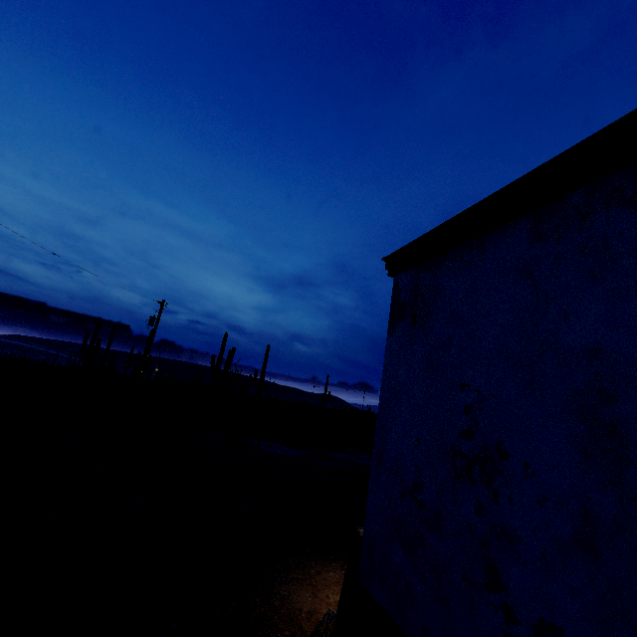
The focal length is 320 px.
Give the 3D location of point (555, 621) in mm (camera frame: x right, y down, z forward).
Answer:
(1191, 1520, 1598)

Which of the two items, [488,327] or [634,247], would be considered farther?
[488,327]

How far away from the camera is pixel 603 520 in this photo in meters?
1.52

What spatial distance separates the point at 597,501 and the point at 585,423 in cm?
36

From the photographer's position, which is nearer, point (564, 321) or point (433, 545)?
point (564, 321)

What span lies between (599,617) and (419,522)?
4.04 ft

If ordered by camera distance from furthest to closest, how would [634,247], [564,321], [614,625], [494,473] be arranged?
[494,473]
[564,321]
[634,247]
[614,625]

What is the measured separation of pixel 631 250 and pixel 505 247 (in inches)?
31.8

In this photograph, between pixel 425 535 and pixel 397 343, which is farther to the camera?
pixel 397 343

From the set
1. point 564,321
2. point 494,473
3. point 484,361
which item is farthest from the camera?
point 484,361

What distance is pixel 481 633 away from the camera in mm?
1914

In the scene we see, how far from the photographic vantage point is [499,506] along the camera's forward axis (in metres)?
2.00

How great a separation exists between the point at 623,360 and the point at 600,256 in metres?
0.61

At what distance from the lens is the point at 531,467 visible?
1.88 meters

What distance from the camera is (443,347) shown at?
2781 millimetres

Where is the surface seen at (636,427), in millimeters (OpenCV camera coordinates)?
(1493, 512, 1495)

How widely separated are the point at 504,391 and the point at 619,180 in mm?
1403

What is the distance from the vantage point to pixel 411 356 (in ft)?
10.4

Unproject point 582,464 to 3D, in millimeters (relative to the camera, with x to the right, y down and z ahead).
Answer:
(1371, 756, 1652)

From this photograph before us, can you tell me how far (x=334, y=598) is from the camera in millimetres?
4191

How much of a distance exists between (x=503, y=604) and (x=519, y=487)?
0.66 m

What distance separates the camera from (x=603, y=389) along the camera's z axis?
165 centimetres

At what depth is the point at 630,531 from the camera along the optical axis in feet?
4.69
